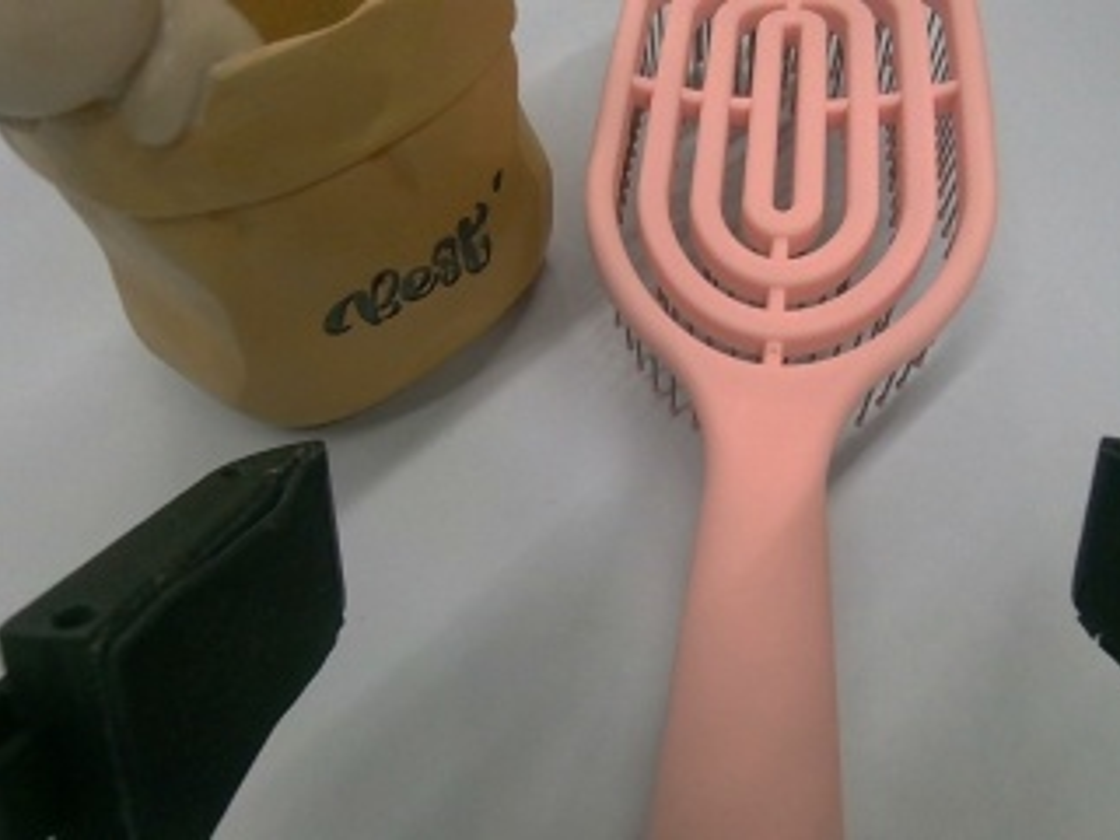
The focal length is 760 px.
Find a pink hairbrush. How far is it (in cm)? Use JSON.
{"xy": [834, 243], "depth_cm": 13.5}
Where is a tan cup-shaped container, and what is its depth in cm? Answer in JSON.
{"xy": [323, 236], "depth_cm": 11.2}
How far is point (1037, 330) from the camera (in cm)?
16.4
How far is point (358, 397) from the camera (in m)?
0.144
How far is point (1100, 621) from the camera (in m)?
0.089
